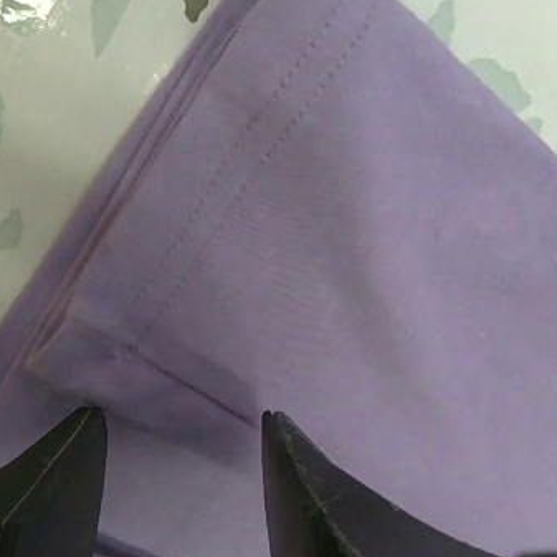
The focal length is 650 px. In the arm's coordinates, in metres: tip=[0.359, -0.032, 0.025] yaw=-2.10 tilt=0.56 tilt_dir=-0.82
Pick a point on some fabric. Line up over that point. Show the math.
Fabric: pixel (326, 237)
Where the gripper would land: (173, 396)
Gap right in the picture ≈ 0.037 m
Gap up in the picture ≈ 0.040 m
Picture right, in the arm's axes = (cos(yaw), sin(yaw)) = (cos(-2.10), sin(-2.10)) = (-0.505, -0.863)
Picture up, in the arm's axes = (-sin(yaw), cos(yaw)) = (0.863, -0.505)
Move = gap right × picture right + gap up × picture up = 0.037 × (-0.505, -0.863) + 0.040 × (0.863, -0.505) = (0.016, -0.052) m
Target = tip + move = (0.359, -0.032) + (0.016, -0.052) = (0.375, -0.084) m
Distance to move = √(0.016² + (-0.052)²) = 0.054 m
Lined up before the move (within 0.02 m)? 0.054 ≥ 0.02, so no
